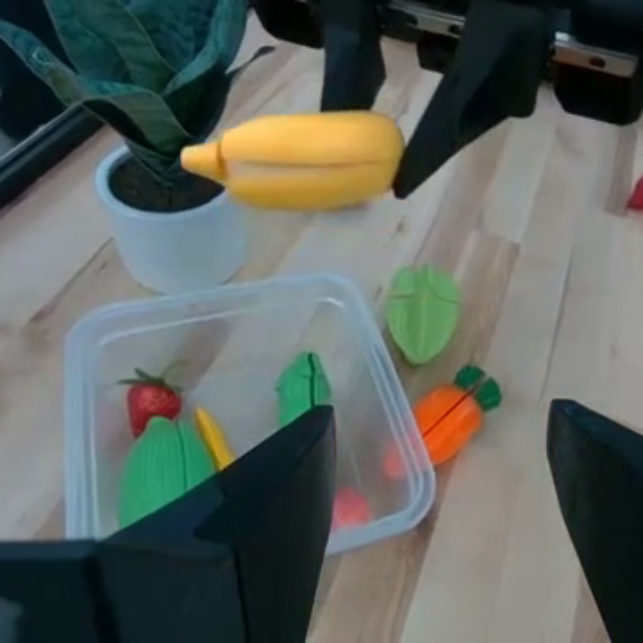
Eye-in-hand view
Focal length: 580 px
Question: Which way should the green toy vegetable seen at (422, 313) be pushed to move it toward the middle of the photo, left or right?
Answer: Left.

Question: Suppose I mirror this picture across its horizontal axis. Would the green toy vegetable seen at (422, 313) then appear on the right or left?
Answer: Right.

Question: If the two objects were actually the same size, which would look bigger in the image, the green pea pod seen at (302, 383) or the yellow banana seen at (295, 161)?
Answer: The yellow banana.

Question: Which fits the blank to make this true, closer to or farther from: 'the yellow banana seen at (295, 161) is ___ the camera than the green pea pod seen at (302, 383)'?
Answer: Closer to.

